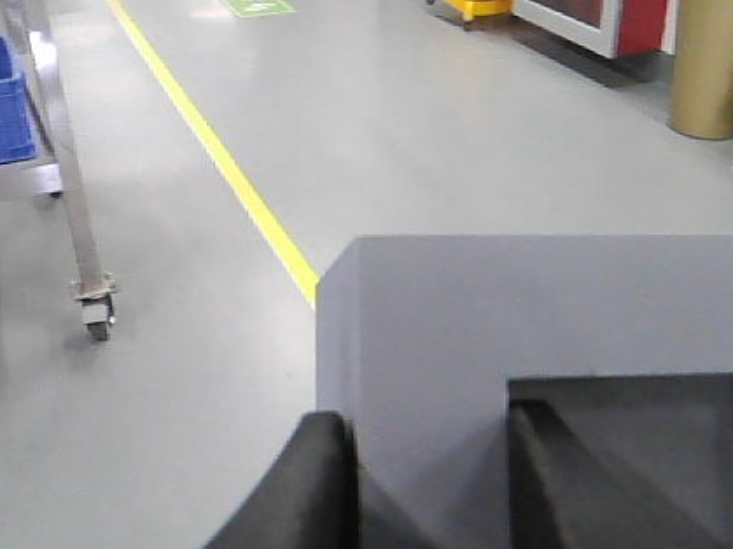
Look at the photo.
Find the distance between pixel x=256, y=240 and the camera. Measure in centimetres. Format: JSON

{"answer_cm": 222.0}

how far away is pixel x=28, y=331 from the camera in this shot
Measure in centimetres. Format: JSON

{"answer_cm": 190.0}

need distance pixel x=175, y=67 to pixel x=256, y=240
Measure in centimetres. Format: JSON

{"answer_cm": 144.2}

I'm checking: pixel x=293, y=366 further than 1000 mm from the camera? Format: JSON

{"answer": true}

